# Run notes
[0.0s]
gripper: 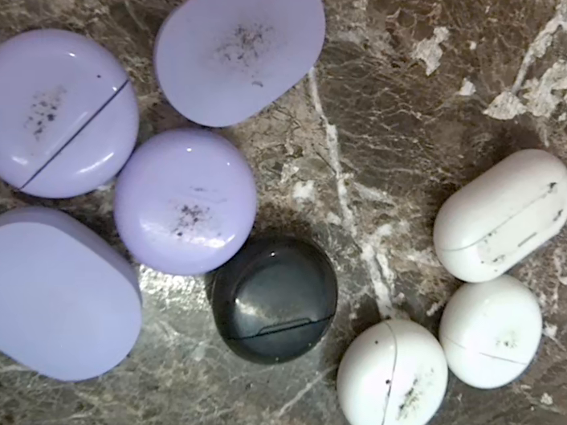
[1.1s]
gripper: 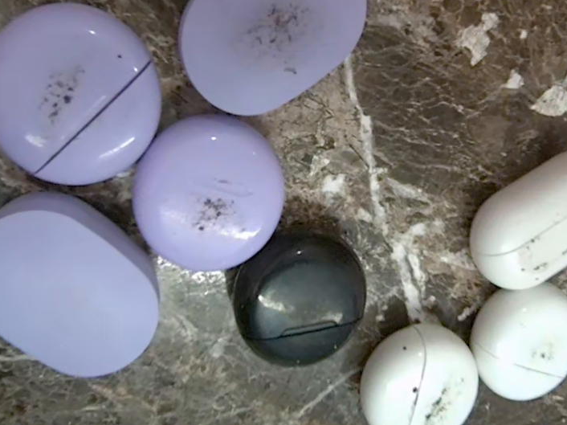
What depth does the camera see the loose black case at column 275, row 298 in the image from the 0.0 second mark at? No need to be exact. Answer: 200 millimetres.
